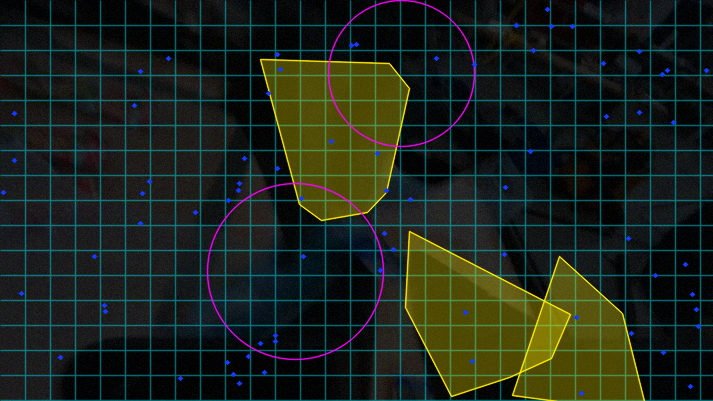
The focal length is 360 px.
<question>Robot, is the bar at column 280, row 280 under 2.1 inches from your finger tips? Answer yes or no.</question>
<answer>Yes</answer>
